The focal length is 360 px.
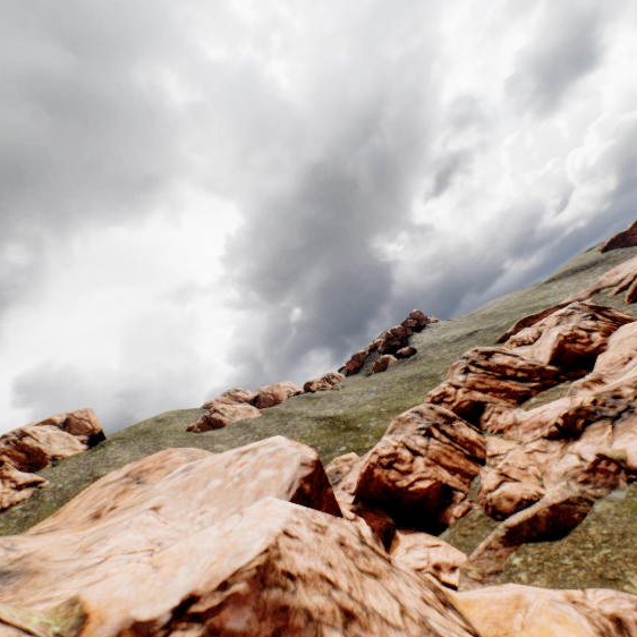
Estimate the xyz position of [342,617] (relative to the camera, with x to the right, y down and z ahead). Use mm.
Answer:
(533, 6278, 7564)

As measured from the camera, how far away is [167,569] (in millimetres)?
8197

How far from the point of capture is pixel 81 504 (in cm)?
1991

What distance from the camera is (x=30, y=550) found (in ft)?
45.5

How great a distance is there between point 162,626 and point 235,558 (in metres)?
1.79

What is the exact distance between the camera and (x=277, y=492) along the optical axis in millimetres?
13993

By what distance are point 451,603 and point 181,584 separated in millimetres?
10540

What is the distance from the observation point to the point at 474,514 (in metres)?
28.0

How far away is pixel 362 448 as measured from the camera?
5151 centimetres

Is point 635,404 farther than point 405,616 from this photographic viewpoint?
Yes

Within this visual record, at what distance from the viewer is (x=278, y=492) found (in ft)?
46.0

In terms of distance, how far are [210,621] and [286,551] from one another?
6.32ft

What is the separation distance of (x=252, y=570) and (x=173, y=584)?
1.72 meters

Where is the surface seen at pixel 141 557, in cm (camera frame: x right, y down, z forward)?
(-529, 720, 1110)

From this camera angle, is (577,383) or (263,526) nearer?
(263,526)

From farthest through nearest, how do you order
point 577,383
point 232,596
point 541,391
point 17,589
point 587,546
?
point 541,391 → point 577,383 → point 587,546 → point 17,589 → point 232,596

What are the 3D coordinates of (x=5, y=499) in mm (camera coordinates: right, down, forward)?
(-57263, 33371, 68847)

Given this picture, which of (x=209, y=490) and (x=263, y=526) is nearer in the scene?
(x=263, y=526)

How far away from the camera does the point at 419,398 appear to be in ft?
201

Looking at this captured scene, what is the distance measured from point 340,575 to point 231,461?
9.49 m

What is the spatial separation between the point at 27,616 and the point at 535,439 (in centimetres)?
3623

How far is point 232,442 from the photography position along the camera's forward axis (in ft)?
243

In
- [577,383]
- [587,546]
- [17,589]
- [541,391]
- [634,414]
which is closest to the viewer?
[17,589]
